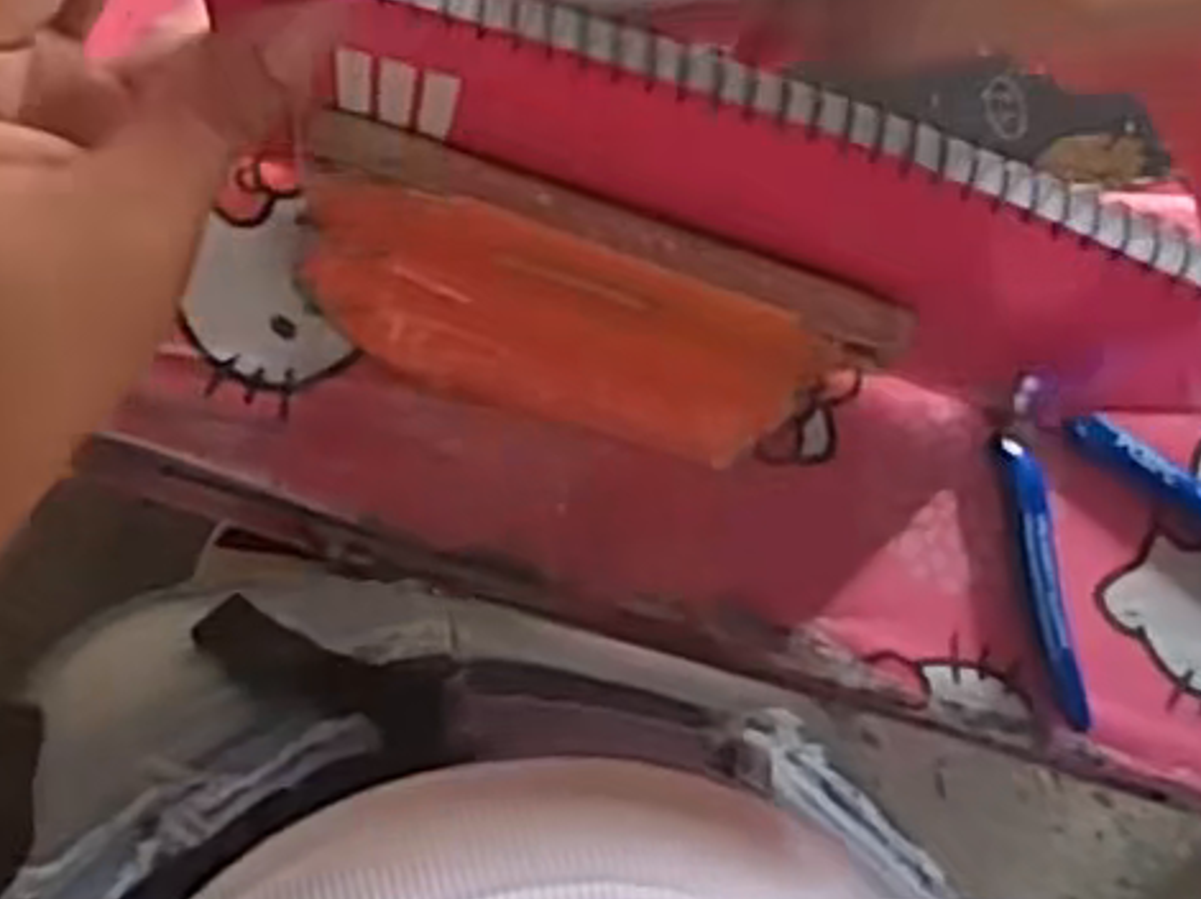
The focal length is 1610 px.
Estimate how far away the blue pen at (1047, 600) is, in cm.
50.6
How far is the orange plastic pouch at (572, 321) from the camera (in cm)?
48.5
